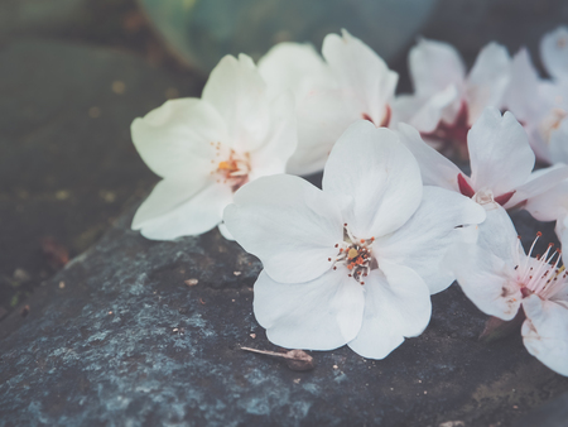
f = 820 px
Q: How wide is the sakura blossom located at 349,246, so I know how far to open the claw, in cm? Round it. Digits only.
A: 3
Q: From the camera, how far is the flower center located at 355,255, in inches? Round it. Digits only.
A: 5
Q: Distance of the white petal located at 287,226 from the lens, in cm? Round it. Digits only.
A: 12
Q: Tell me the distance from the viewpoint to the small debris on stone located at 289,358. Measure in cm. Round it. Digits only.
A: 12
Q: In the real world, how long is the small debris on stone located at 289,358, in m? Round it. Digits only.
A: 0.01
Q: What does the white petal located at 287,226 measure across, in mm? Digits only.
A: 13
